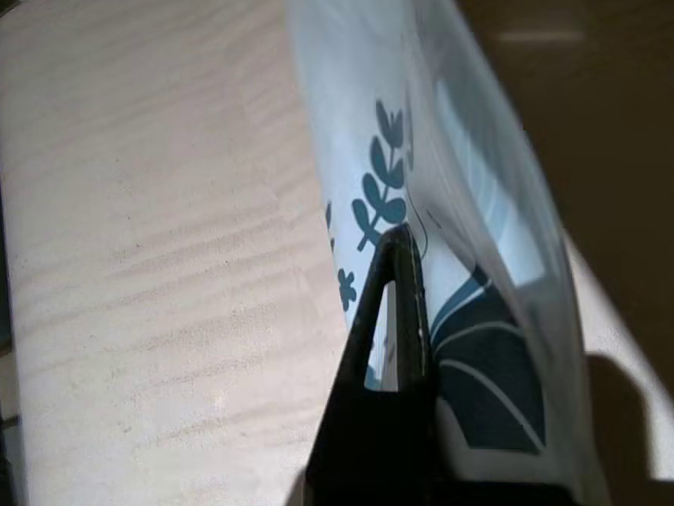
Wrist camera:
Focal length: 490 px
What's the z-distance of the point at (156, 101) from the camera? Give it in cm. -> It's about 21.7 centimeters away.
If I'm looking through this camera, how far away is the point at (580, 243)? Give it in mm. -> The point at (580, 243) sits about 147 millimeters away.
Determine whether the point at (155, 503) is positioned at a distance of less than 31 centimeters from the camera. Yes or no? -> yes
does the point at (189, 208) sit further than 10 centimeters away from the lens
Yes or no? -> yes
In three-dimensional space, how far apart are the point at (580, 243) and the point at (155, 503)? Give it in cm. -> I'd say 15.4 centimeters.
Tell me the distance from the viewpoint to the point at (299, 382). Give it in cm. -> Somewhere near 15.6 centimeters.
